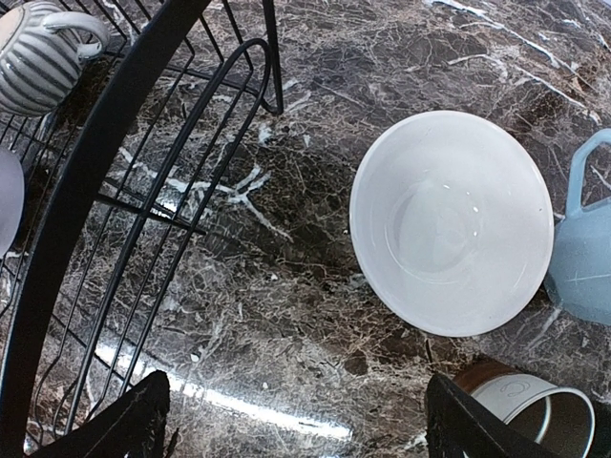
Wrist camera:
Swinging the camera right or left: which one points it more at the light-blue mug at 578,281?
right
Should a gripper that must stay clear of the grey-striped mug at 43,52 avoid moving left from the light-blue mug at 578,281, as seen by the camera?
yes
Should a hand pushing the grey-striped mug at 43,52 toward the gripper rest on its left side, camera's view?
yes
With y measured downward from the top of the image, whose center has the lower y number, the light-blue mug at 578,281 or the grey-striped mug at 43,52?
the grey-striped mug
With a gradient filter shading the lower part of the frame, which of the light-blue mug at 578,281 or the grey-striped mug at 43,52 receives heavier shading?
the light-blue mug
